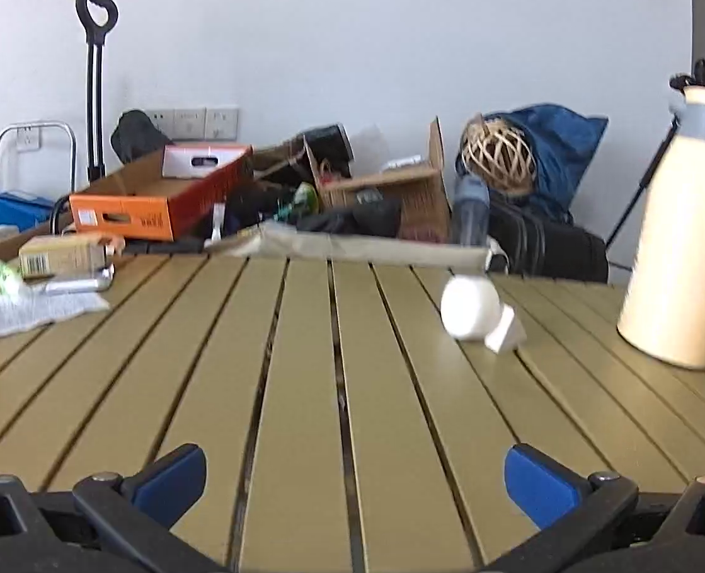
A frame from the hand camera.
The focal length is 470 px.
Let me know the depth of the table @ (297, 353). about 16.1 inches
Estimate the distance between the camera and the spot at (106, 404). about 11.9 inches
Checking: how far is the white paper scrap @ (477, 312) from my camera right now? about 17.6 inches
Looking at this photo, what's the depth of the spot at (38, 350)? about 14.5 inches
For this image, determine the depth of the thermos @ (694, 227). about 15.9 inches
